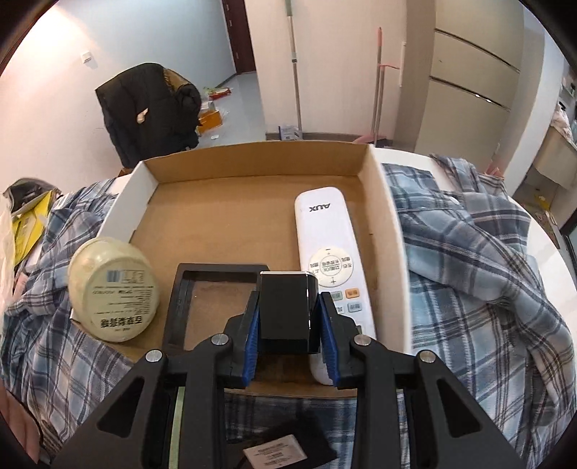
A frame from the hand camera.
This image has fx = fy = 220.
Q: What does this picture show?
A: A robot gripper holds a black block over an open box containing a white remote control and a black frame, with a round labelled container at the box's edge and plaid cloth around it.
Q: Would you say the surface at 317,187 is behind the black block at pixel 287,310, depth-wise, from the camera's view?
A: Yes
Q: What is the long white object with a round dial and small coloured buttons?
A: A remote control
Q: how far away is the surface at 368,113 from the camera in this shot
A: 1247 mm
Q: Camera distance of the cardboard box at pixel 252,159?
A: 196 mm
